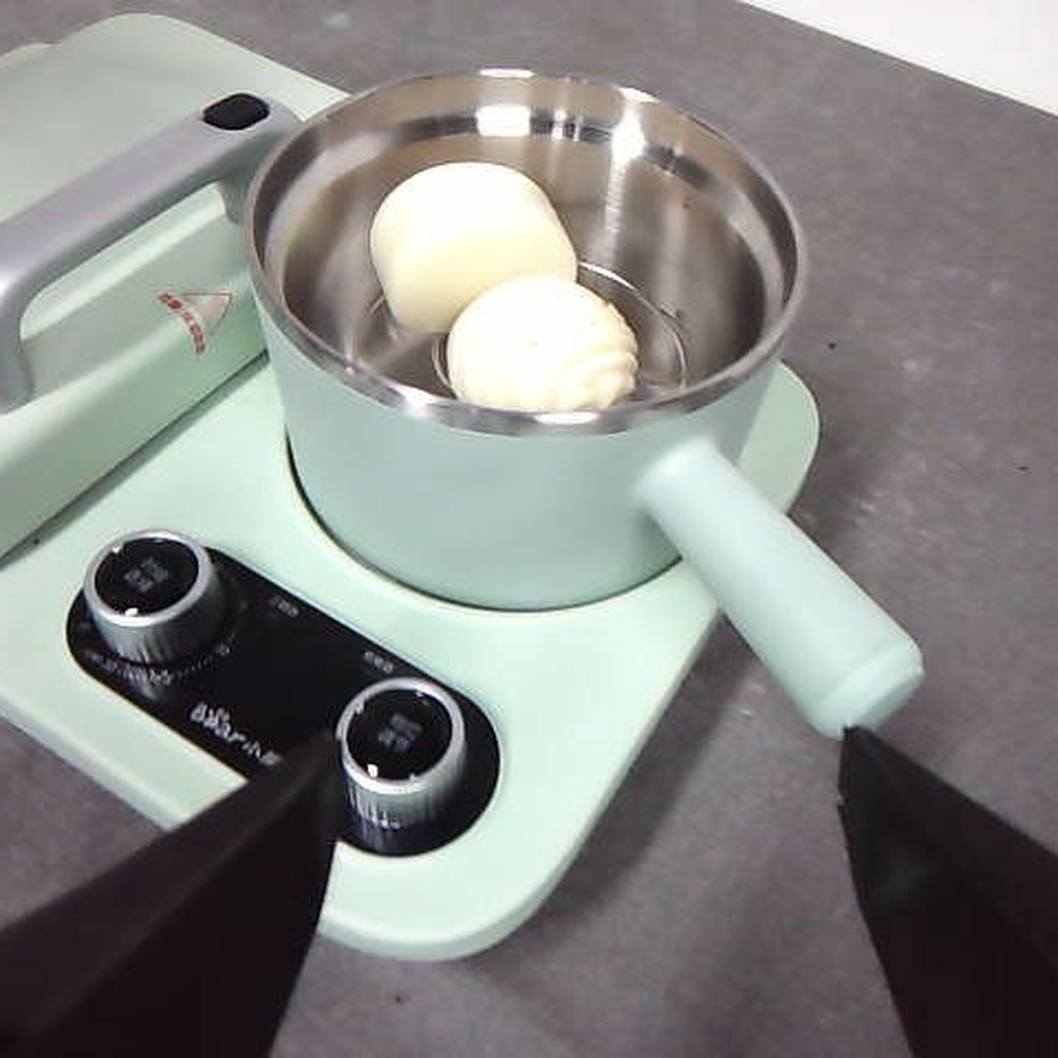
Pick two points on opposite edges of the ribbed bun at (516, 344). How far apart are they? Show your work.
Real size ≈ 5.6 cm
Endpoints: (446, 344), (635, 344)
Size in pixels = 635 - 446 = 189 px
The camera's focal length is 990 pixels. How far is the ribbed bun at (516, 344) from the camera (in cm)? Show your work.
Depth = focal length × real size / size in pixels = 990 × 5.6 / 189 = 29.3 cm
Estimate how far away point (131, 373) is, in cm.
30.6
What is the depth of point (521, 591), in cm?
29.4
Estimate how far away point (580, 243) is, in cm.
35.0
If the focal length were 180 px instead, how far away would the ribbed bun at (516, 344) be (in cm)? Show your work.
Depth = focal length × real size / size in pixels = 180 × 5.6 / 189 = 5.3 cm
